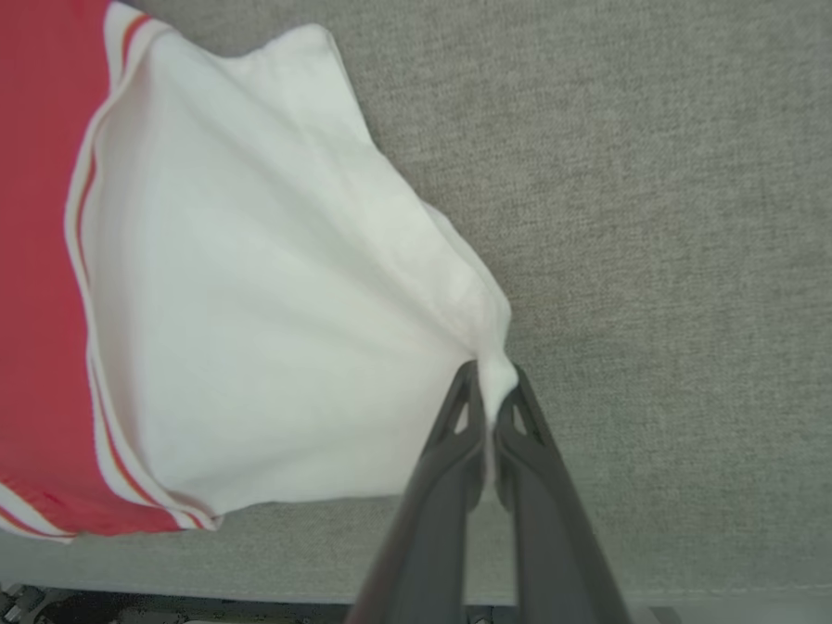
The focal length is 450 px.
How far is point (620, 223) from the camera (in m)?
0.123
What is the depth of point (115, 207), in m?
0.136
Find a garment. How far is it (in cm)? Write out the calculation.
Location: (191, 307)
Edge pixels: (197, 49), (197, 527)
Apparent span = 527 − 49 = 478 px
True span ≈ 15.3 cm
Distance = focal length × true span ÷ apparent span = 450 × 15.3 ÷ 478 = 14.4 cm
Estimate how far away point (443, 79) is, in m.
0.124
